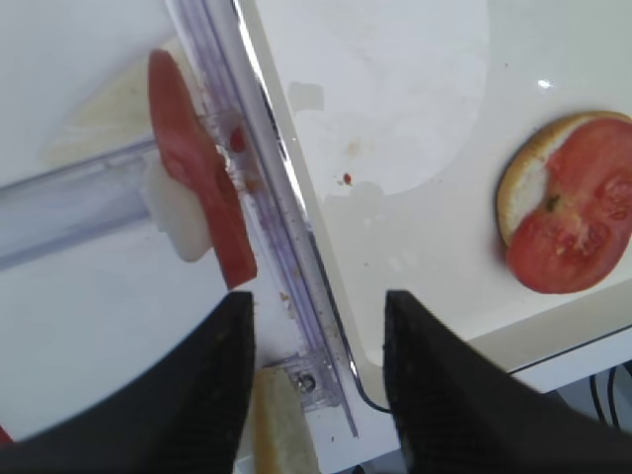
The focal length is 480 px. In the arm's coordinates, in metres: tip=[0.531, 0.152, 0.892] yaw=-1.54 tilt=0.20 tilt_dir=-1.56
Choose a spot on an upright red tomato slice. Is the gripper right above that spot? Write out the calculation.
Upright red tomato slice: at (226, 219)
Where the gripper would land: (269, 185)
Gap right in the picture ≈ -0.021 m
Gap up in the picture ≈ 0.008 m, after correcting for the viewing angle (in raw pixels, the point is below the landing spot)
Picture right, in the arm's axes = (cos(yaw), sin(yaw)) = (cos(-1.54), sin(-1.54)) = (0.031, -1.000)
Picture up, in the arm's axes = (-sin(yaw), cos(yaw)) = (1.000, 0.031)
Move = gap right · picture right + gap up · picture up = -0.021 · (0.031, -1.000) + 0.008 · (1.000, 0.031) = (0.007, 0.021) m
Target = tip + move = (0.531, 0.152) + (0.007, 0.021) = (0.538, 0.173) m
Length of the move = √(0.007² + 0.021²) = 0.022 m
Lined up (within 0.02 m)? 0.022 ≥ 0.02, so no
